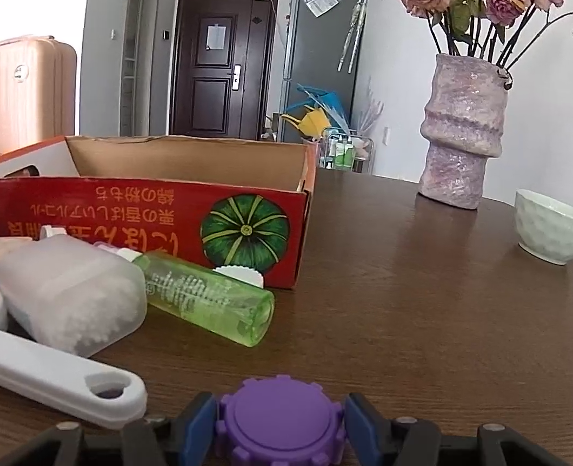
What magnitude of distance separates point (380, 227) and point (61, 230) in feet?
1.05

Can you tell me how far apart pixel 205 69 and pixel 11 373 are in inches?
193.05

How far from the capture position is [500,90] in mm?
530

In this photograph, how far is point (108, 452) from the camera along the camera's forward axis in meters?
0.08

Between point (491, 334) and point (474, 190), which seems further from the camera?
point (474, 190)

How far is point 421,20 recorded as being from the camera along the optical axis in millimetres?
1481

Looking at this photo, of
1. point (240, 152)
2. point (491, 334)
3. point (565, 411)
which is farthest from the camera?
point (240, 152)

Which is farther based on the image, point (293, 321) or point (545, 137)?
point (545, 137)

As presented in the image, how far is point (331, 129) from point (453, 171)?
6.144 feet

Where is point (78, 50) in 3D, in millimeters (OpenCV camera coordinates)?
(-1454, -1379, 2406)

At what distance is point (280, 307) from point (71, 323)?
0.13m

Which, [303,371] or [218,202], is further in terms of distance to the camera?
[218,202]

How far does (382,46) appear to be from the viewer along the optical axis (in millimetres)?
2158

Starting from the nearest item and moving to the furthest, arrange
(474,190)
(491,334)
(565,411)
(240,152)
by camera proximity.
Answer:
(565,411)
(491,334)
(240,152)
(474,190)

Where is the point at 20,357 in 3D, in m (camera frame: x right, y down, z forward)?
(-0.125, 0.052, 0.151)

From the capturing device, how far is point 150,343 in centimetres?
20.7

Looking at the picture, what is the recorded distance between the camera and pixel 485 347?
0.778ft

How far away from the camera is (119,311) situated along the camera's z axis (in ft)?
0.66

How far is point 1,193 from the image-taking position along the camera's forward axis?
10.33 inches

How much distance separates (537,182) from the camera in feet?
2.18

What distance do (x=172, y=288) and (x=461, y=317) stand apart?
20.3cm

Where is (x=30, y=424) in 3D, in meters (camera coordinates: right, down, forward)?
(-0.115, 0.080, 0.138)

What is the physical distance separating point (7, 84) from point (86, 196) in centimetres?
49.7
